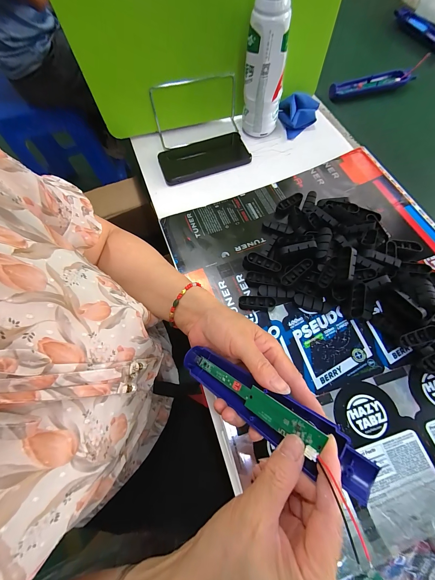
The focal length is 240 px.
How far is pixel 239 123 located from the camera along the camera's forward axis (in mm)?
470

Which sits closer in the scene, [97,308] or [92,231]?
[97,308]

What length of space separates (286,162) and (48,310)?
0.43 metres

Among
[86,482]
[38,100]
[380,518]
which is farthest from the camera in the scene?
[38,100]

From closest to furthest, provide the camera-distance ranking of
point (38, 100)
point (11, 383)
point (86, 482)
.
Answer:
point (11, 383), point (86, 482), point (38, 100)

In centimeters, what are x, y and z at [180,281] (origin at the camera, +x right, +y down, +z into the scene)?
(-4.5, -1.1, 28.8)

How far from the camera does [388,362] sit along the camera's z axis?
0.939 ft

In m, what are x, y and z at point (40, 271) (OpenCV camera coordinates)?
(-0.130, -0.014, 0.174)

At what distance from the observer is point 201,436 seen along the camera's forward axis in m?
0.41

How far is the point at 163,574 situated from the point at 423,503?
246 mm

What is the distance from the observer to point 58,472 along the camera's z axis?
156mm

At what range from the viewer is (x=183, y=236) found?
1.197 feet

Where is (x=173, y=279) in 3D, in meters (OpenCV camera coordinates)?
(-0.054, -0.013, 0.289)

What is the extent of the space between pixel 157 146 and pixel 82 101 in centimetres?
67.1

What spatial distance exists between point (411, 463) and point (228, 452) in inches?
7.53

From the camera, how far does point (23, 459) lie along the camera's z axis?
0.14 meters

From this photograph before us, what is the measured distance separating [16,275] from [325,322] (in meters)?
0.32

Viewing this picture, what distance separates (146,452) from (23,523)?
0.730ft

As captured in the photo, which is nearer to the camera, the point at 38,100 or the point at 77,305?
the point at 77,305

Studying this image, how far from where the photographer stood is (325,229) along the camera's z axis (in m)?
0.32

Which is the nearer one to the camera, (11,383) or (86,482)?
(11,383)

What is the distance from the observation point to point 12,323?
0.16 metres

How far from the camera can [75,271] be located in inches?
7.98
